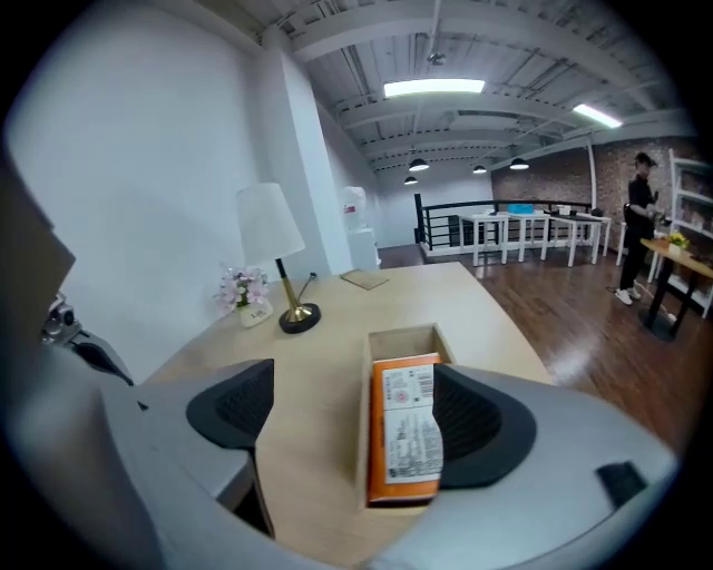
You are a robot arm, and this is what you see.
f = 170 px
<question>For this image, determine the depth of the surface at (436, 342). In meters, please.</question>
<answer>0.241 meters</answer>
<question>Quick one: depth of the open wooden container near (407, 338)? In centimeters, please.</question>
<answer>25.9 centimeters</answer>
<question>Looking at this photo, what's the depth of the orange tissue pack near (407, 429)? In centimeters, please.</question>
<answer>12.3 centimeters</answer>
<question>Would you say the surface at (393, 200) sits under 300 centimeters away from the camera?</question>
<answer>No</answer>
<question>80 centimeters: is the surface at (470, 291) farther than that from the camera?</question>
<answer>No</answer>
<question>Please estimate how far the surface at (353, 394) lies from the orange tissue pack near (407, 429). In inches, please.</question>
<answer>5.4 inches</answer>
